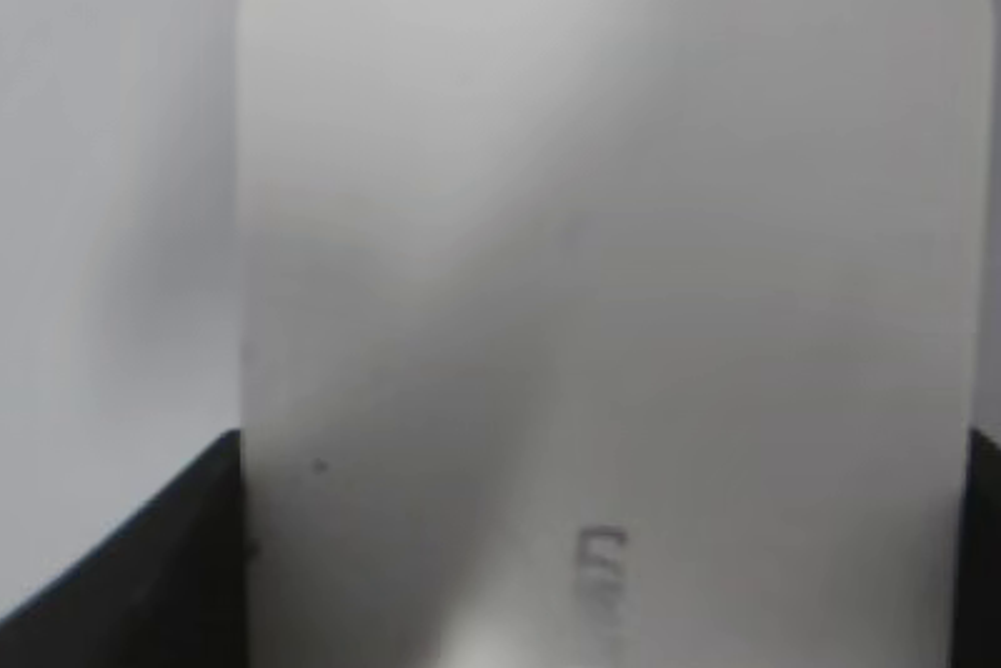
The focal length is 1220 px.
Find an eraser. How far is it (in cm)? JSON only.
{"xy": [614, 351], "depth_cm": 9.8}
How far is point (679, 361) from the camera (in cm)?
9.8
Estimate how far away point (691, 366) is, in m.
0.098
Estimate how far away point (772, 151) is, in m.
0.096
